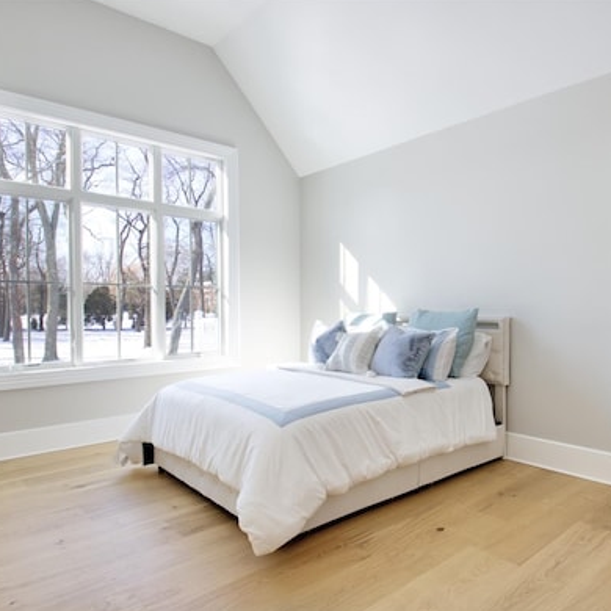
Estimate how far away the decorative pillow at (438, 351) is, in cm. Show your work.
Edges: (448, 328), (433, 382)
Physical span ~ 36.1 cm
Span in pixels = sqrt((448 - 433)**2 + (382 - 328)**2) = 56 px
Focal length ~ 480 px
Distance from the camera = focal length * physical span / span in pixels = 480 * 36.1 / 56 = 309.4 cm
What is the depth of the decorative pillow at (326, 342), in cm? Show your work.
Edges: (342, 320), (315, 363)
Physical span ~ 39.1 cm
Span in pixels = sqrt((342 - 315)**2 + (363 - 320)**2) = 51 px
Distance from the camera = focal length * physical span / span in pixels = 480 * 39.1 / 51 = 368.0 cm
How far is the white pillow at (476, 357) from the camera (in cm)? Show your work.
Edges: (486, 333), (469, 378)
Physical span ~ 32.4 cm
Span in pixels = sqrt((486 - 469)**2 + (378 - 333)**2) = 48 px
Distance from the camera = focal length * physical span / span in pixels = 480 * 32.4 / 48 = 324.0 cm
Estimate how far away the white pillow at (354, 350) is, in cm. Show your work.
Edges: (325, 368), (383, 329)
Physical span ~ 47.4 cm
Span in pixels = sqrt((383 - 325)**2 + (368 - 329)**2) = 70 px
Distance from the camera = focal length * physical span / span in pixels = 480 * 47.4 / 70 = 325.0 cm
